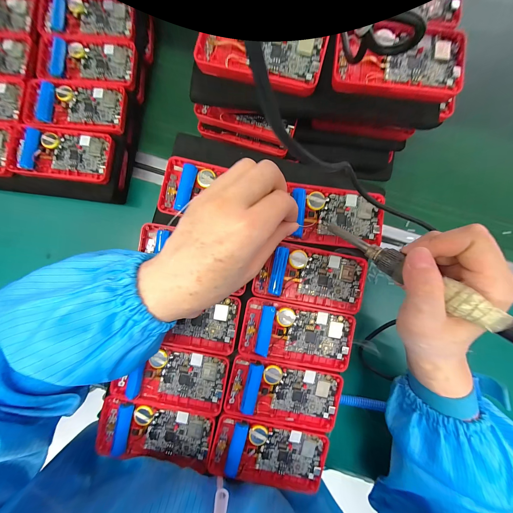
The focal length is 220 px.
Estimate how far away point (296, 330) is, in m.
0.224
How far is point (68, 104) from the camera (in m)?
0.271
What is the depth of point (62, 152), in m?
0.263
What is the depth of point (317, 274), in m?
0.223
